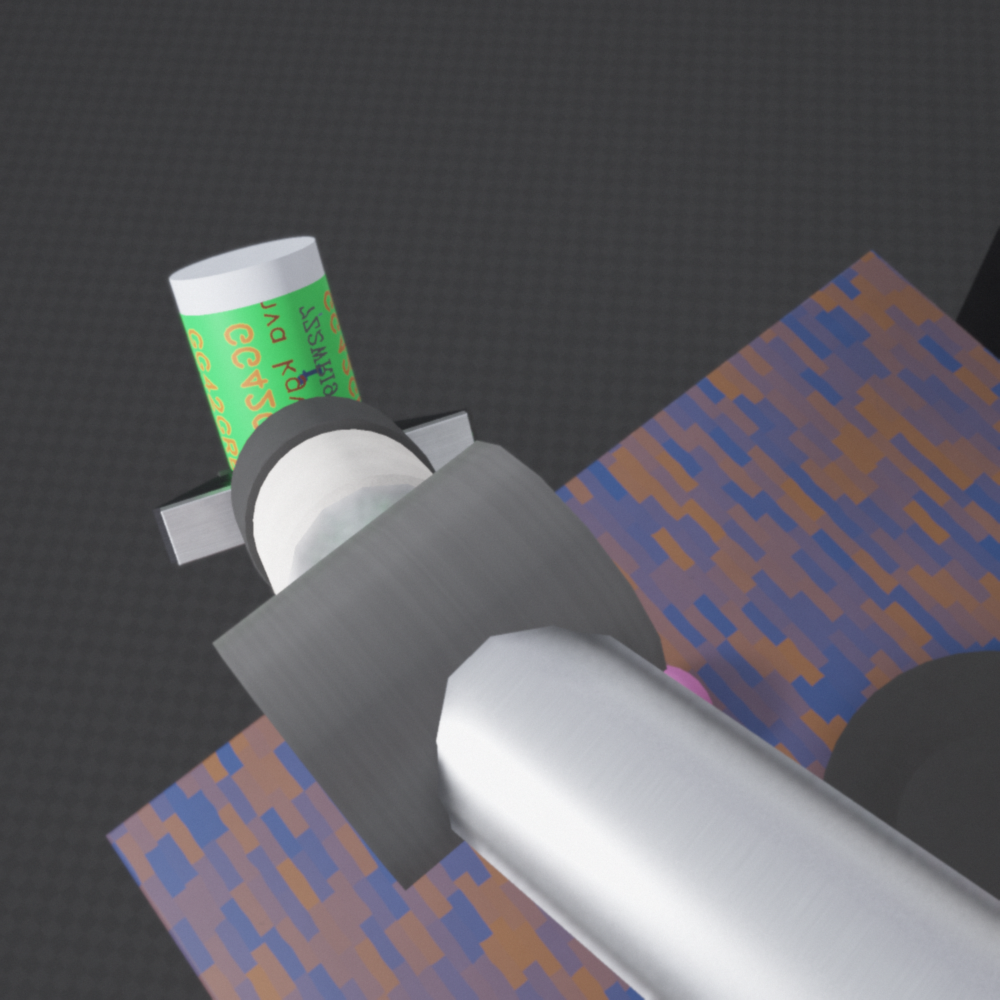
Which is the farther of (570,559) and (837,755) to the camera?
(837,755)

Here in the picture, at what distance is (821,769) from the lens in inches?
32.81

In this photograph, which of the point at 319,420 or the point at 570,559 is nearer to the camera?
the point at 570,559

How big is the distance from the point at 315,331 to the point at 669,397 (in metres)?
1.121

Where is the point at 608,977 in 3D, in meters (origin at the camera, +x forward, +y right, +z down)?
(0.792, 0.065, 0.286)

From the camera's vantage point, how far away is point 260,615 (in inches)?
14.00

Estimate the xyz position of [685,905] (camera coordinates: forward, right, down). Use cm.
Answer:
(28.5, 4.0, 8.7)

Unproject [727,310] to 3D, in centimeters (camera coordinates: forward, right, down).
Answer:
(168.8, 29.1, -24.2)

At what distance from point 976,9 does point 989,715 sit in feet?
4.489

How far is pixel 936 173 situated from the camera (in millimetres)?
1752

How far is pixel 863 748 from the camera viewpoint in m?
0.821

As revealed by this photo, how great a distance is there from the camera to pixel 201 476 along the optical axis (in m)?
1.642

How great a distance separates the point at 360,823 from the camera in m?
0.325

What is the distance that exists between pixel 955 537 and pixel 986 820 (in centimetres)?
18.9

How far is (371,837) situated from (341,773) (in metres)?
0.019

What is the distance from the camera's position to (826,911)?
0.892ft

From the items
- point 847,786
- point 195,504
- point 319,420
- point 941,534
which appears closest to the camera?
point 319,420

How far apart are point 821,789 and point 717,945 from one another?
0.148 ft

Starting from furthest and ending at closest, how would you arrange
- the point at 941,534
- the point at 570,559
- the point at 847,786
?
the point at 941,534 > the point at 847,786 > the point at 570,559

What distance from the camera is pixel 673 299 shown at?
170.0 cm

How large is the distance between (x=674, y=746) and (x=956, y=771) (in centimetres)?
58.4

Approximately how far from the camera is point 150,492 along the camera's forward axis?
163.8cm
